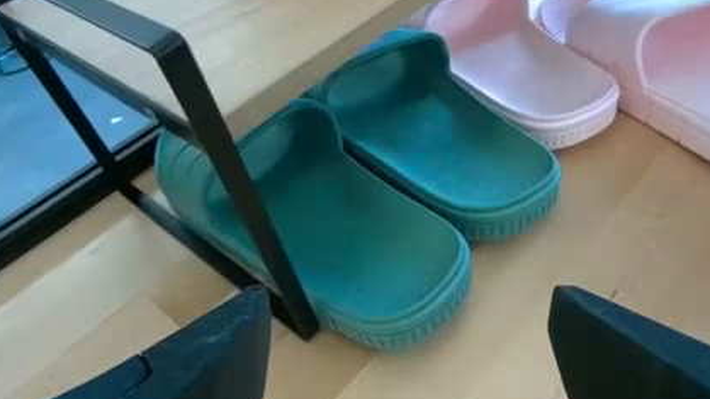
How far ahead, along the approach direction, is the green slide at (x=379, y=255) from the gripper fingers? 174 millimetres.
